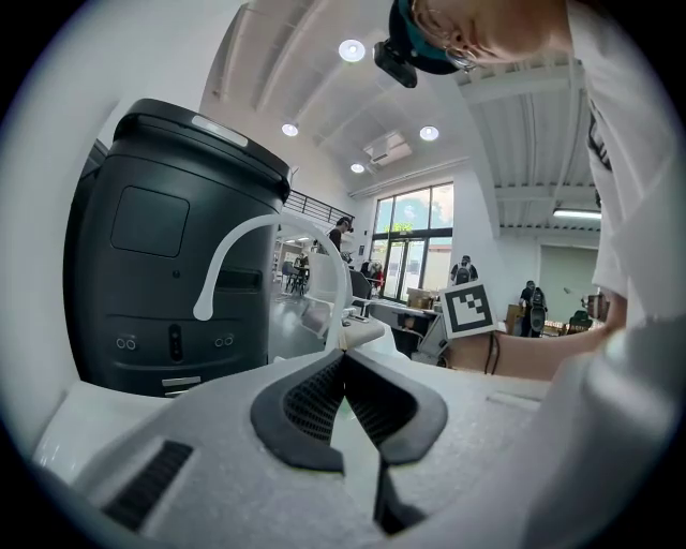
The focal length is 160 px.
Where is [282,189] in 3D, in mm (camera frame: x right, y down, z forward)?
(-178, -242, 438)

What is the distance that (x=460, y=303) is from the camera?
173 millimetres

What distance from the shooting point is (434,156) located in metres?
3.91

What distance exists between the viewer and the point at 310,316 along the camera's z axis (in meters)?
1.05

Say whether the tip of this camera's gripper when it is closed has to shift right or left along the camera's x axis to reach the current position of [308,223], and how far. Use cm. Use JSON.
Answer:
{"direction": "left", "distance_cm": 5.8}

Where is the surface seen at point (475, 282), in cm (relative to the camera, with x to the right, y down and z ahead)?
(16.8, 1.5, 17.2)

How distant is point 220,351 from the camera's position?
32.7 cm

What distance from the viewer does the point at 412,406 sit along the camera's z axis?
0.05 meters

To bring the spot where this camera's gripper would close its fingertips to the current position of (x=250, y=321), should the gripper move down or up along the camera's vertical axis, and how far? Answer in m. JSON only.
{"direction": "down", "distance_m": 0.087}

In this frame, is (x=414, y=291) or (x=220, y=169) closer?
(x=220, y=169)

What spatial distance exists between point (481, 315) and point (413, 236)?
5.56 m

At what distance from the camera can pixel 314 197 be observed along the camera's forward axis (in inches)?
220.89

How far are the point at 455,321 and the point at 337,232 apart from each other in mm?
2158

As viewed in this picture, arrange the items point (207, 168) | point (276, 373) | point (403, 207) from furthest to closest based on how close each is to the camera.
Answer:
point (403, 207)
point (207, 168)
point (276, 373)

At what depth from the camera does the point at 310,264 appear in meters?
1.13

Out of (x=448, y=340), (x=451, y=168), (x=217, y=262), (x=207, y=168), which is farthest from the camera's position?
(x=451, y=168)

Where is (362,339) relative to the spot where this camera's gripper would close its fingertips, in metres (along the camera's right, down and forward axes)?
(0.114, 0.358, 0.808)

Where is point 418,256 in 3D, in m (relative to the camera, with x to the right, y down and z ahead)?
(2.476, -0.442, 4.974)

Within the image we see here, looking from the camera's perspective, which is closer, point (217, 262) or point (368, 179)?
point (217, 262)

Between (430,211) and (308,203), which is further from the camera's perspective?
(308,203)

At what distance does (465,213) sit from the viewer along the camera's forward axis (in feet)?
11.94

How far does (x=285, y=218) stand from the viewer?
221 millimetres

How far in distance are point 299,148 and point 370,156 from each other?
244.1 cm

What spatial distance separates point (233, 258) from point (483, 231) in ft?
16.24

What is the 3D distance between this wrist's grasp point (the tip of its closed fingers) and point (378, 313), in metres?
0.17

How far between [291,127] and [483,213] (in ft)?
19.03

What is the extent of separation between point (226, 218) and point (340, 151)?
6.31m
